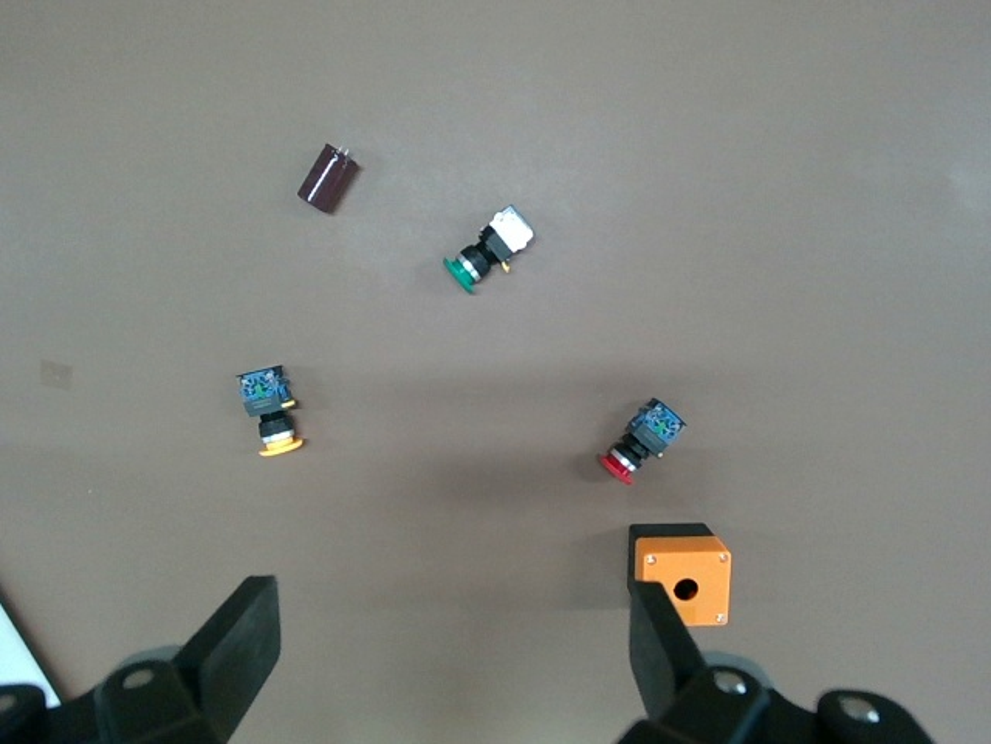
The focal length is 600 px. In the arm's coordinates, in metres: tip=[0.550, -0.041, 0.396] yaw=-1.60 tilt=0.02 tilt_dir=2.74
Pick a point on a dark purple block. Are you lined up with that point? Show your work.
Dark purple block: at (329, 179)
Spot straight below the gripper: (487, 380)
Error right in the image: about -0.130 m
Error up in the image: about 0.177 m
Image right, in the arm's axes = (cos(yaw), sin(yaw)) = (cos(-1.60), sin(-1.60)) = (-0.029, -1.000)
Image up, in the arm's axes = (-sin(yaw), cos(yaw)) = (1.000, -0.029)
Move = error right * image right + error up * image up = -0.130 * (-0.029, -1.000) + 0.177 * (1.000, -0.029) = (0.181, 0.125) m
Target = tip + move = (0.550, -0.041) + (0.181, 0.125) = (0.731, 0.084) m
Length of the move = sqrt(0.181^2 + 0.125^2) = 0.220 m
Lined up (within 0.02 m)? 0.220 >= 0.02, so no
